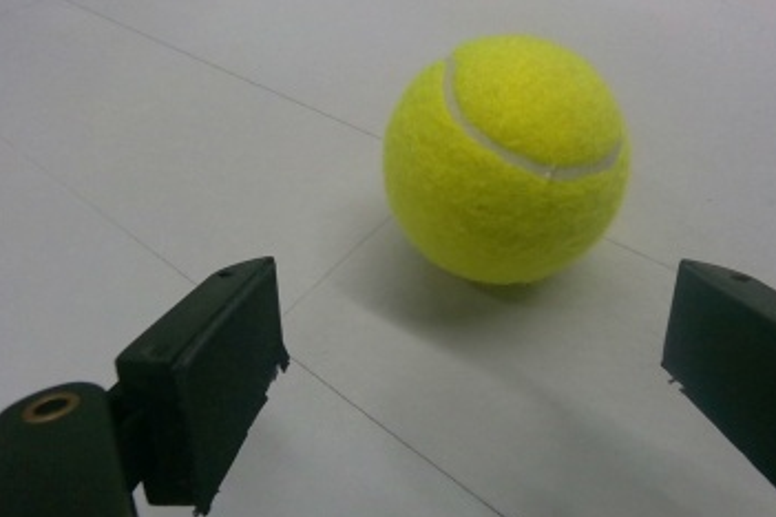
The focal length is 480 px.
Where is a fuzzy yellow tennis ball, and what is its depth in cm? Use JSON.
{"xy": [509, 151], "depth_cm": 10.5}
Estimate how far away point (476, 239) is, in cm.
11.4
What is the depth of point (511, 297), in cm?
14.8
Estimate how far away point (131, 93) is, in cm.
22.8
